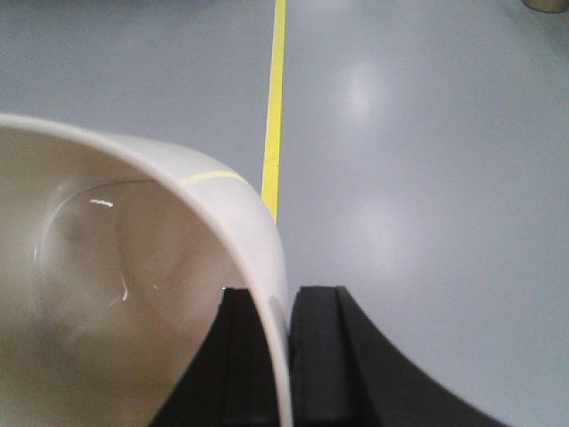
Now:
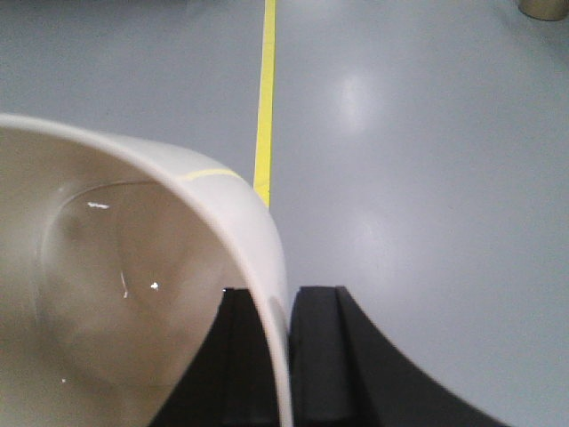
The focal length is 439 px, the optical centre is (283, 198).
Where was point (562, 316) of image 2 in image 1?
[537, 260]
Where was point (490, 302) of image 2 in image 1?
[472, 248]
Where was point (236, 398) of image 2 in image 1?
on the gripper
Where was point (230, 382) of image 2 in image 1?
on the gripper
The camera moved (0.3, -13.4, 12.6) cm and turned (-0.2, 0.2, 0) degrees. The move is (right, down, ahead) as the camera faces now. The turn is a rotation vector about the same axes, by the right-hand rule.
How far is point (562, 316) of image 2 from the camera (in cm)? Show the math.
Match in image 1: (537, 260)
Lens distortion: small
With the camera's turn undone = (537, 260) rotated by (0.2, -0.2, 0) degrees = (535, 258)
Shift in y = 258 − 316 = -58 px
Pixels from centre = 258 − 198 = 60 px
Depth = (focal length × move down − pixels from centre × move ahead) ÷ shift = (439 × (-13.4) − 60 × 12.6) ÷ (-58) = (-5882.6 − 756) ÷ (-58) = -6638.6 ÷ (-58) = 114.5 cm
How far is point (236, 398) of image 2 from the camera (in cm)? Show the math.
Match in image 1: it moves with the camera, so can't triangulate
Estimated depth ≈ 8.1 cm
